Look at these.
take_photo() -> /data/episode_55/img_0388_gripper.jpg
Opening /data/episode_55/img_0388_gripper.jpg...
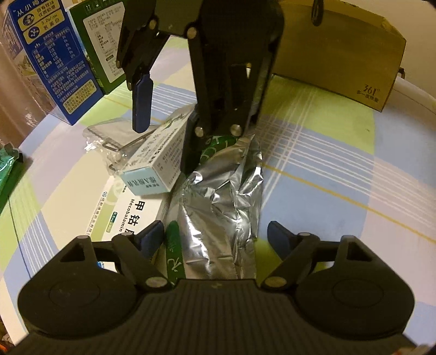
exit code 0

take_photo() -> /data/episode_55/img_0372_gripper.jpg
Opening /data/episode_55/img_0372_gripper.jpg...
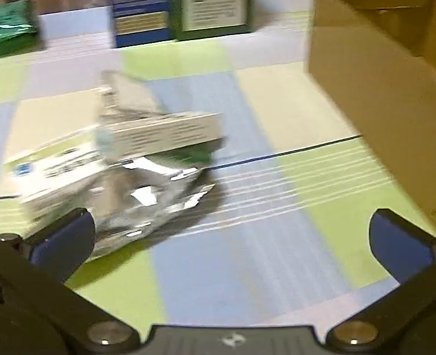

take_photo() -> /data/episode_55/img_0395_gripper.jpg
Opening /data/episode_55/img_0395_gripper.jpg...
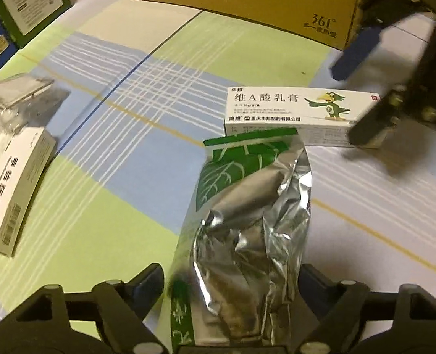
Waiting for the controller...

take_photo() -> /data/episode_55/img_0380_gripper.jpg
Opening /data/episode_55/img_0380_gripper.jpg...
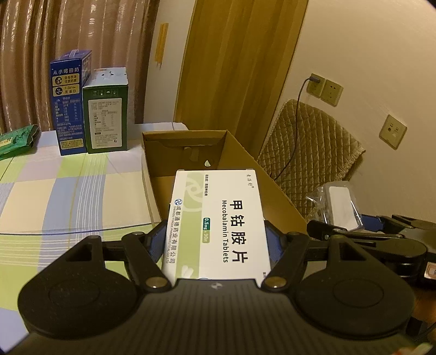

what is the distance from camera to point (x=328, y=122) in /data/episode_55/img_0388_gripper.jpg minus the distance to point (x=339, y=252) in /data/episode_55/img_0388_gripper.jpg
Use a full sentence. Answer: Point (x=328, y=122) in /data/episode_55/img_0388_gripper.jpg is more remote from the camera than point (x=339, y=252) in /data/episode_55/img_0388_gripper.jpg by 156 millimeters.
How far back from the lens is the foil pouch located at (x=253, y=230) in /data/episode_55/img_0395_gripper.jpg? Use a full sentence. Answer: From where the picture was taken, the foil pouch located at (x=253, y=230) in /data/episode_55/img_0395_gripper.jpg is about 124 millimeters away.
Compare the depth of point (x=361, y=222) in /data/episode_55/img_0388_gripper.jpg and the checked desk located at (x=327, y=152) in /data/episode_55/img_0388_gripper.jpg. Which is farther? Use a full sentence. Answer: Seen from the camera, of point (x=361, y=222) in /data/episode_55/img_0388_gripper.jpg and the checked desk located at (x=327, y=152) in /data/episode_55/img_0388_gripper.jpg the further one is the checked desk located at (x=327, y=152) in /data/episode_55/img_0388_gripper.jpg.
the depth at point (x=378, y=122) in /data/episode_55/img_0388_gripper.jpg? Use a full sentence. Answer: Looking through the camera, point (x=378, y=122) in /data/episode_55/img_0388_gripper.jpg is about 217 millimeters away.
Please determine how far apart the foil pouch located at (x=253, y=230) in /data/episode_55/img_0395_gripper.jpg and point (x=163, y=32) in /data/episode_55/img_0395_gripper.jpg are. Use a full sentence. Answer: The real-world distance between the foil pouch located at (x=253, y=230) in /data/episode_55/img_0395_gripper.jpg and point (x=163, y=32) in /data/episode_55/img_0395_gripper.jpg is approximately 289 millimeters.
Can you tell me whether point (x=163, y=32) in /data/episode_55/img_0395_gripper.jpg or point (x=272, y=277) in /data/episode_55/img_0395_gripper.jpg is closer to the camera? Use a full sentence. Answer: Looking at point (x=163, y=32) in /data/episode_55/img_0395_gripper.jpg and point (x=272, y=277) in /data/episode_55/img_0395_gripper.jpg, the camera sits closer to point (x=272, y=277) in /data/episode_55/img_0395_gripper.jpg.
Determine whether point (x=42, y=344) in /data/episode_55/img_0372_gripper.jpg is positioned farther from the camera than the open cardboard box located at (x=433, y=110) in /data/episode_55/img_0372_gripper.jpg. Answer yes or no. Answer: No.
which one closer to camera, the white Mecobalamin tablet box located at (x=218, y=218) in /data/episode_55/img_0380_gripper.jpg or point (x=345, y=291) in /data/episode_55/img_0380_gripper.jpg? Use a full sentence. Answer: Of the white Mecobalamin tablet box located at (x=218, y=218) in /data/episode_55/img_0380_gripper.jpg and point (x=345, y=291) in /data/episode_55/img_0380_gripper.jpg, the shallower in depth is point (x=345, y=291) in /data/episode_55/img_0380_gripper.jpg.
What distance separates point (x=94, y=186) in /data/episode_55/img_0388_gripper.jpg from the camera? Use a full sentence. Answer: The estimated depth of point (x=94, y=186) in /data/episode_55/img_0388_gripper.jpg from the camera is 216 millimeters.
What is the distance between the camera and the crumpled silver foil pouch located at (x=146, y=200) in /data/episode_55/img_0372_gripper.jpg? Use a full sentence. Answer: The crumpled silver foil pouch located at (x=146, y=200) in /data/episode_55/img_0372_gripper.jpg lies at roughly 358 millimeters from the camera.
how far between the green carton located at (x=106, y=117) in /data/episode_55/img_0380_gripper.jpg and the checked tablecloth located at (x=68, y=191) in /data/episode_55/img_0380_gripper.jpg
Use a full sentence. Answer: The real-world distance between the green carton located at (x=106, y=117) in /data/episode_55/img_0380_gripper.jpg and the checked tablecloth located at (x=68, y=191) in /data/episode_55/img_0380_gripper.jpg is approximately 216 millimeters.
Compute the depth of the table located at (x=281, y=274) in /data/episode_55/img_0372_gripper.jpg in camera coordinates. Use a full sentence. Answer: The table located at (x=281, y=274) in /data/episode_55/img_0372_gripper.jpg sits 330 millimeters from the camera.
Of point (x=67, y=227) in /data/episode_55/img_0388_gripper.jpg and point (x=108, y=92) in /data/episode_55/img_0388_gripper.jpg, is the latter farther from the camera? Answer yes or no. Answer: Yes.
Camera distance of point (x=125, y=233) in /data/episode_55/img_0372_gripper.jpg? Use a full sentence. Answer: The range from the camera to point (x=125, y=233) in /data/episode_55/img_0372_gripper.jpg is 337 millimeters.
